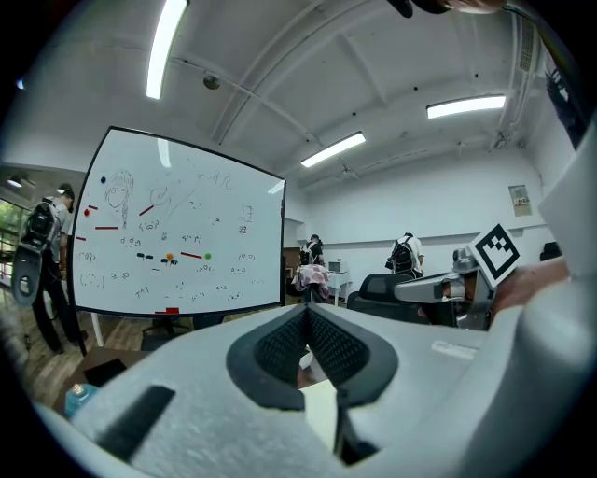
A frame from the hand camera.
Prompt: Please report the distance between the lens and pixel [201, 143]. Answer in m. Number only.
Response: 2.24

Prompt: Measure how far pixel [422, 237] and pixel [364, 128] are from each other. Answer in m. Number only.
Response: 2.47

Prompt: camera to pixel [420, 226] distance pls
Answer in m. Number only.
Response: 2.42

Prompt: Report the point-to-point distance between pixel [264, 130] and pixel [420, 226]. Answer in m. Number only.
Response: 3.80

Prompt: Any idea how far pixel [201, 143] is from pixel [369, 132] in m? Number only.
Response: 3.41

Prompt: Checking: how far is pixel [369, 132] from my camera right now in m? Number only.
Response: 2.28

Prompt: What's the depth to pixel [264, 130] in m? Number only.
Response: 2.49

